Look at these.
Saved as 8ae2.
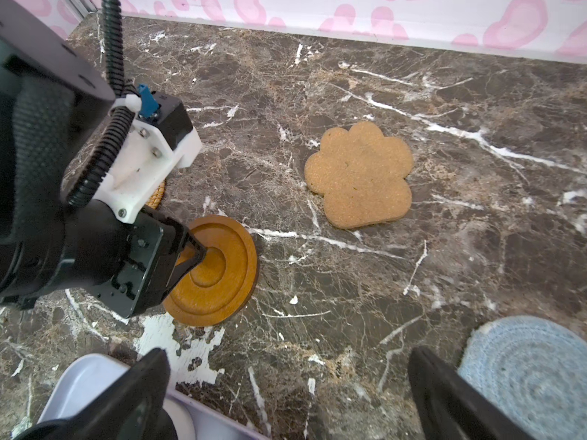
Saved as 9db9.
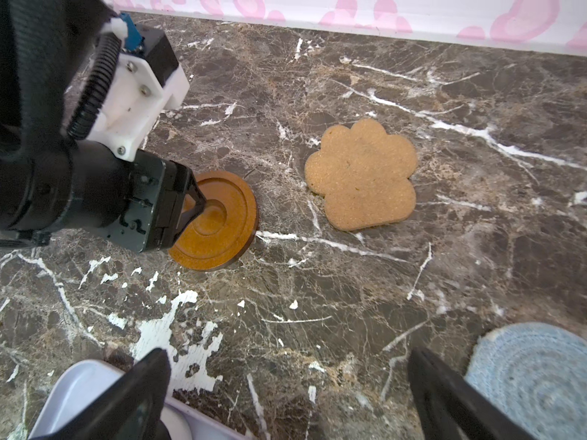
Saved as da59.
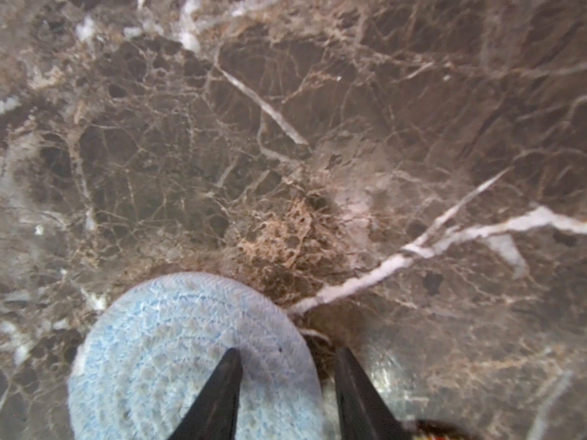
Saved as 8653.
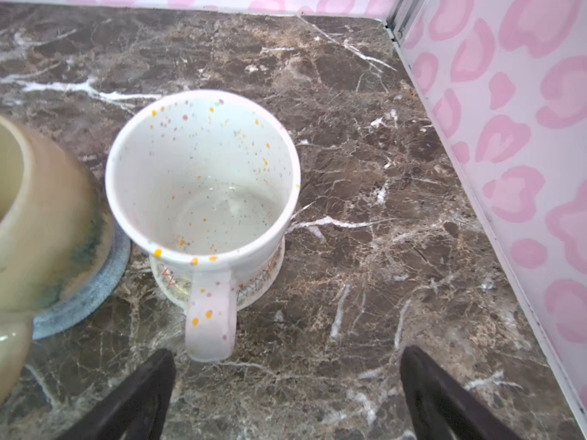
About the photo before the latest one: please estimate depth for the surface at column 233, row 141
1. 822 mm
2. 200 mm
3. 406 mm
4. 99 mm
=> 4
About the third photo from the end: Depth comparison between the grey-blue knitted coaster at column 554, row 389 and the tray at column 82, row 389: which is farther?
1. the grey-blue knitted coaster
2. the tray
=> 2
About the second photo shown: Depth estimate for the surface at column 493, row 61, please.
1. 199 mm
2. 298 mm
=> 2
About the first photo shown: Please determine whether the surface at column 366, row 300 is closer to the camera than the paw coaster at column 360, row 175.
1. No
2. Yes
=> 2
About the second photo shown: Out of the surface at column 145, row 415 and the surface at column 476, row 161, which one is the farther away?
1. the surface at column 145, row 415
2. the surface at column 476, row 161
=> 2
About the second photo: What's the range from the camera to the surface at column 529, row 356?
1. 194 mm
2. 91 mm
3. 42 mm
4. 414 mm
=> 1
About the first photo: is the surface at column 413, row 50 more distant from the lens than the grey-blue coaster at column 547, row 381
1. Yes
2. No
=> 1
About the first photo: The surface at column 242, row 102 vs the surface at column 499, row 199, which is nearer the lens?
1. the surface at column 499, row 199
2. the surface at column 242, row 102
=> 1
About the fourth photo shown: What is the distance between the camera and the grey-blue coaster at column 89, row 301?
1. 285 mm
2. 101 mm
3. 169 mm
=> 3
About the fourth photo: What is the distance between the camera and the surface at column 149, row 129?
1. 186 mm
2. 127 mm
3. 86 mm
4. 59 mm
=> 2
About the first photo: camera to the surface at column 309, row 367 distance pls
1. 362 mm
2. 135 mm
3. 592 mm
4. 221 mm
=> 4
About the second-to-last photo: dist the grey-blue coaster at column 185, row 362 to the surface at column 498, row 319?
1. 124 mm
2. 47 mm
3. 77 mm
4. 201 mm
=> 1
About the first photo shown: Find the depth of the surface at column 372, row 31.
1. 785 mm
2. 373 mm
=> 2
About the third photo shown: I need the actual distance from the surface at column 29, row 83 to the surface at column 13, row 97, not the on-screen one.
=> 9 mm
